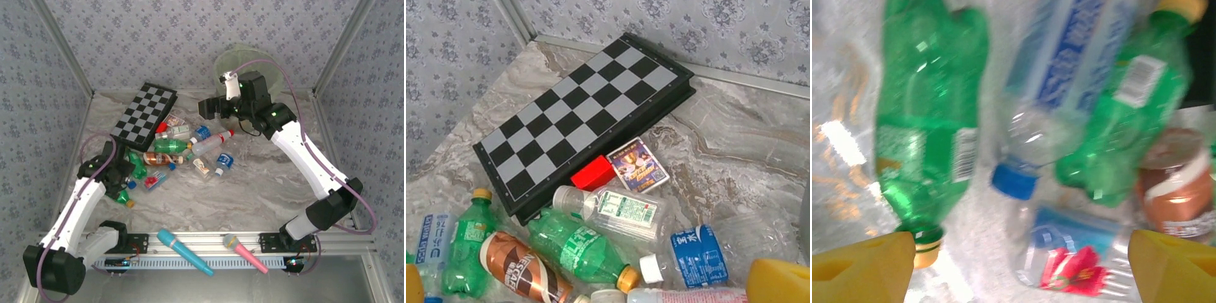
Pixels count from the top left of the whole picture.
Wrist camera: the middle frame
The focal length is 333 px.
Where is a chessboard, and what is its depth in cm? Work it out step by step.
Pixel: (580, 122)
Edge pixels: (495, 188), (665, 57)
Apparent span = sqrt((665 - 495)**2 + (188 - 57)**2) = 215 px
Real span ~ 35.3 cm
Distance = focal length * real span / apparent span = 333 * 35.3 / 215 = 54.7 cm
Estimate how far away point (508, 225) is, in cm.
52.8
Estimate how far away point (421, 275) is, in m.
0.47
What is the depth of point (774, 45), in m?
0.48
